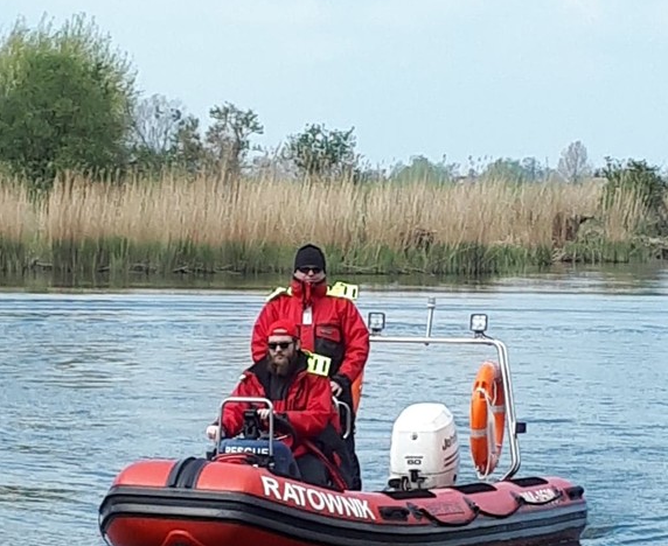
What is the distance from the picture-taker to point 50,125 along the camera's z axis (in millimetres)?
43062

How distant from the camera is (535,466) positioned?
492 inches

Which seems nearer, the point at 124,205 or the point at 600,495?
the point at 600,495

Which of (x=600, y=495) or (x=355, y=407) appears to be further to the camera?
(x=600, y=495)

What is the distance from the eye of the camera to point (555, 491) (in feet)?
33.0

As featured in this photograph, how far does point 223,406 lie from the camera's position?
8559 mm

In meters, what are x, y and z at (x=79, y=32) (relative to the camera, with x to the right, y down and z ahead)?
(-7.47, -7.09, 52.06)

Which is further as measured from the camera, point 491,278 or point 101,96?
point 101,96

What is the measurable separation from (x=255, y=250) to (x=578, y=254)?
9.37 metres

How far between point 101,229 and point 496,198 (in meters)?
7.21

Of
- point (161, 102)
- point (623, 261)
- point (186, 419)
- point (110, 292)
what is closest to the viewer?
point (186, 419)

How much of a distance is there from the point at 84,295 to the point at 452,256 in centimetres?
798

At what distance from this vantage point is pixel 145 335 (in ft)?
65.7

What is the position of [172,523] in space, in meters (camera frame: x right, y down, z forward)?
(-0.74, 1.15, 8.11)

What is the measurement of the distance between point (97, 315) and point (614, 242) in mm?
18361

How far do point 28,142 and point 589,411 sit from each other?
30187 millimetres

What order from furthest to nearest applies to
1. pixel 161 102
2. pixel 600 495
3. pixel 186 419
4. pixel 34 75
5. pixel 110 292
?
pixel 161 102 → pixel 34 75 → pixel 110 292 → pixel 186 419 → pixel 600 495

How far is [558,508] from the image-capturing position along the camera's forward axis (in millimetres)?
9943

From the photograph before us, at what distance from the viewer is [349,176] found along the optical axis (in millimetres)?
30488

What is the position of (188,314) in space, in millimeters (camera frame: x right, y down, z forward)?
(-1829, 522, 22287)

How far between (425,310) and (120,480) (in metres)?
14.3

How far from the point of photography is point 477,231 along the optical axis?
3100 cm

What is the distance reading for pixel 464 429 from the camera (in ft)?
45.8
